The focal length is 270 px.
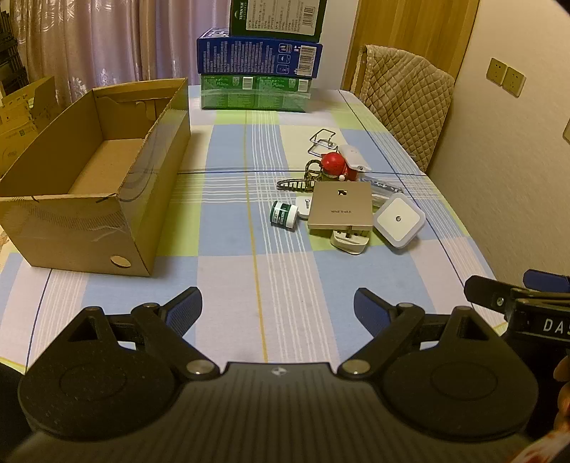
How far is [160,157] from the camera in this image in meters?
0.319

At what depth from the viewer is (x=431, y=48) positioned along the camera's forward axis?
0.690 m

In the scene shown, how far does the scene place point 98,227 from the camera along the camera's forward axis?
0.218 metres

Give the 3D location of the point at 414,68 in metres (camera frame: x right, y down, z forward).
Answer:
(0.458, -0.538, 0.704)

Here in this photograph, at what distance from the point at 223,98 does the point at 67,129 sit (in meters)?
0.369

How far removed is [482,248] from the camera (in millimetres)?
804

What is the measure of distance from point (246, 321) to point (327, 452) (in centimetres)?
24.9

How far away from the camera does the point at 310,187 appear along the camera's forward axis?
0.428 m

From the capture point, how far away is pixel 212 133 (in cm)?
52.6

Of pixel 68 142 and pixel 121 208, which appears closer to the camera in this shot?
pixel 121 208

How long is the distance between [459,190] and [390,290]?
0.866 metres

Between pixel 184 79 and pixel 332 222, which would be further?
pixel 184 79

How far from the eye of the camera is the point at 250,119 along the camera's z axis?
58.1cm

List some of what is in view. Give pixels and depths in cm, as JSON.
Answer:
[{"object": "red round toy", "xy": [335, 165], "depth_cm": 43.4}, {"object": "quilted cover", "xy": [406, 103], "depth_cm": 79.1}, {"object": "checked tablecloth", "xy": [232, 271], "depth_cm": 31.3}, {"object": "green-and-white bottle", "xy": [283, 214], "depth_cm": 35.4}, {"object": "white square night light", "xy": [399, 219], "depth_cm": 35.1}, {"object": "gold flat box", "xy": [340, 209], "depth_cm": 35.7}]

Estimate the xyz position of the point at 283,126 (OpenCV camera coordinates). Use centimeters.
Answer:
(1.0, -22.4, 57.2)

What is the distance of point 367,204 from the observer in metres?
0.353

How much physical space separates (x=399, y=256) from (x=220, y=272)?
24.7cm

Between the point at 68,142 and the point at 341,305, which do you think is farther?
the point at 68,142
